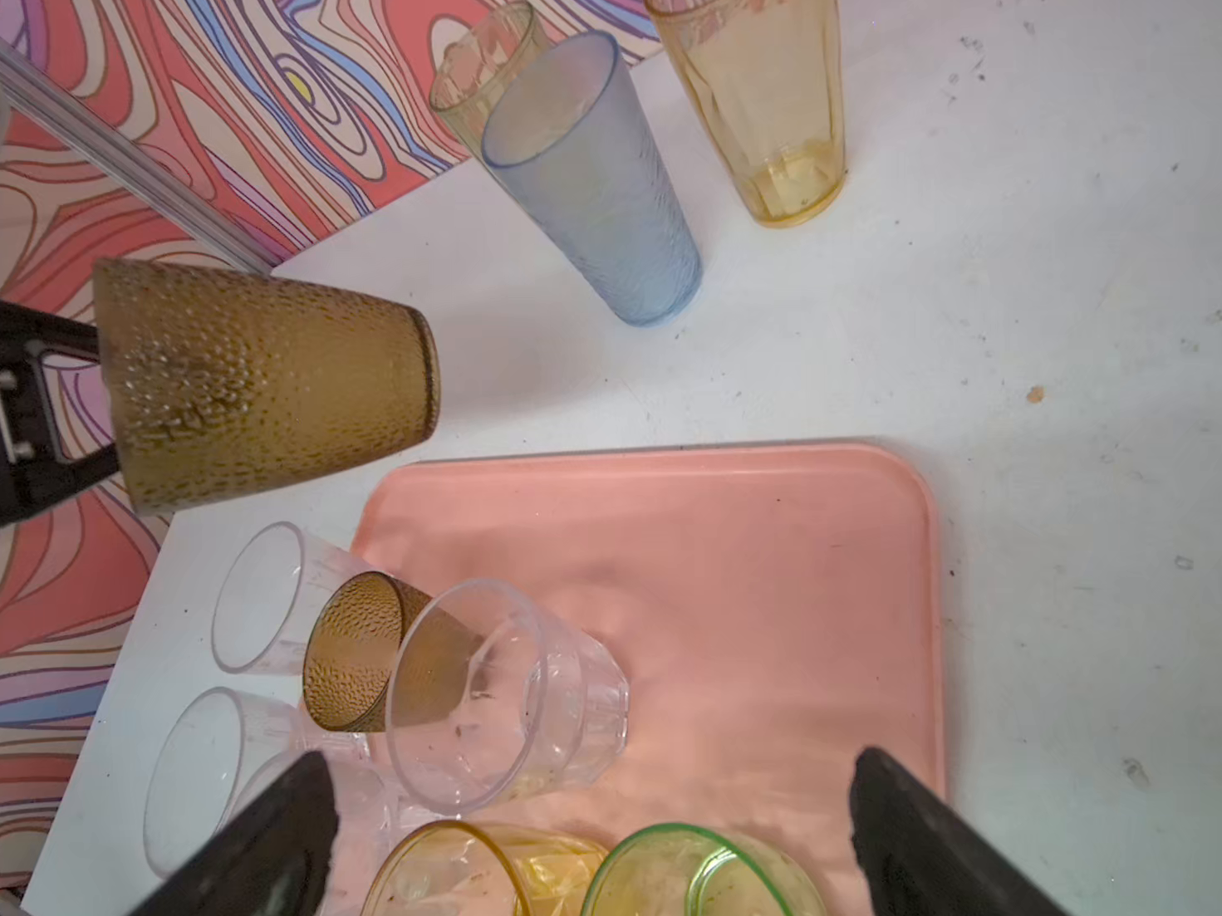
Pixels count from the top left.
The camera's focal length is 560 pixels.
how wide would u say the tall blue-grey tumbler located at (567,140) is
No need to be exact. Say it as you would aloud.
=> eight centimetres
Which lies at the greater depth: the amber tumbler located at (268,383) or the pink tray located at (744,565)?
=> the pink tray
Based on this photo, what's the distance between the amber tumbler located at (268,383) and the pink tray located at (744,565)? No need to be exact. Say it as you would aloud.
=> twenty-two centimetres
